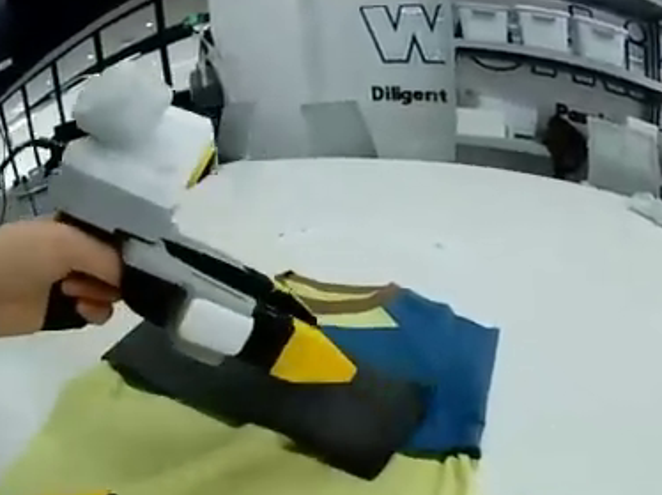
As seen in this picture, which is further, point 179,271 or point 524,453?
point 524,453

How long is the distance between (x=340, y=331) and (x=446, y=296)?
0.128m

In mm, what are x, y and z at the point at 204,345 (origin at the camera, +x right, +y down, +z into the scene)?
(-57, 43, 156)

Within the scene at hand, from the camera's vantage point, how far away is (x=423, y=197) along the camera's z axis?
2.316 feet

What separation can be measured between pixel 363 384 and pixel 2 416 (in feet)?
1.200

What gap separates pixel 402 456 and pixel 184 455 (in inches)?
5.86

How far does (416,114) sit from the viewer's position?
98.02 inches

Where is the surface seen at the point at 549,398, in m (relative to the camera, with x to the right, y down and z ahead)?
(0.174, 0.107, 0.239)

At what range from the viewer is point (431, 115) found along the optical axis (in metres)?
2.464

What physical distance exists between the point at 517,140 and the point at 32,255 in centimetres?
213.2

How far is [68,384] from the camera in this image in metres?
0.282

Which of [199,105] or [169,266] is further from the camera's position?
[199,105]

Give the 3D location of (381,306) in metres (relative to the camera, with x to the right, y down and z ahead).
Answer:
(0.049, 0.057, 0.359)

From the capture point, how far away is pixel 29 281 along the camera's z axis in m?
0.127

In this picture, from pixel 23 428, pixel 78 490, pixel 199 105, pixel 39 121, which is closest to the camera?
pixel 78 490

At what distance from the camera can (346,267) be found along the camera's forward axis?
0.450m

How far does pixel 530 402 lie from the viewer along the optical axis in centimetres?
23.8

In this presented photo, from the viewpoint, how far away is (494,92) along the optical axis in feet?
7.346

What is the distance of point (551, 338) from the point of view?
30.5cm

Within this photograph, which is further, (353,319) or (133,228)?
(353,319)

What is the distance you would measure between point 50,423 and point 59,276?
0.211 m

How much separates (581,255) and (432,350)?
0.342m

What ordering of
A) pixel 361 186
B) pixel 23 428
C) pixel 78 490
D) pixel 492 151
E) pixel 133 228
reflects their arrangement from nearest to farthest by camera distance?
pixel 133 228 < pixel 78 490 < pixel 23 428 < pixel 361 186 < pixel 492 151
